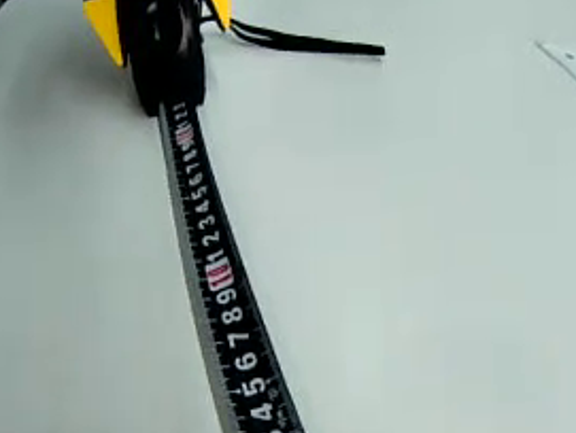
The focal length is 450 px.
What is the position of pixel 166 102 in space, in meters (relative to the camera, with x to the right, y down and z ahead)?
(-0.074, -0.071, 0.264)

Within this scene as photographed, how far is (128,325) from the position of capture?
175mm

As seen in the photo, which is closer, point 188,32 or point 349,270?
point 349,270

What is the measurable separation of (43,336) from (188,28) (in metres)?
0.182

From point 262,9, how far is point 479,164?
9.93 inches

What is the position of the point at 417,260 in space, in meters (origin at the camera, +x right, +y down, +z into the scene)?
(0.058, 0.019, 0.196)

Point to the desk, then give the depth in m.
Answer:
(492, 247), 0.201 m

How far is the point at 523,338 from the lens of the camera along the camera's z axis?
6.61 inches

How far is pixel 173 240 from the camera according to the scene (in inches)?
8.04

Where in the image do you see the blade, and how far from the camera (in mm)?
[232,313], 163 mm

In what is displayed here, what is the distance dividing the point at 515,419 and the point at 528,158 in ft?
0.547

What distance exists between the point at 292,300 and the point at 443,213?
0.295 ft

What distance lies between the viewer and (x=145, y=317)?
0.178 m

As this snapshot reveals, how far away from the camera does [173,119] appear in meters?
0.254

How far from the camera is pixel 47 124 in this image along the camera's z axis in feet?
0.917

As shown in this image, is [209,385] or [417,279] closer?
[209,385]

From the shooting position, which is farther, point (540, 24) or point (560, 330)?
point (540, 24)

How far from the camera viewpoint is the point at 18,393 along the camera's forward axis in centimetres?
15.4

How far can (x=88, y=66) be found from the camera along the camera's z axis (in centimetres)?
33.0
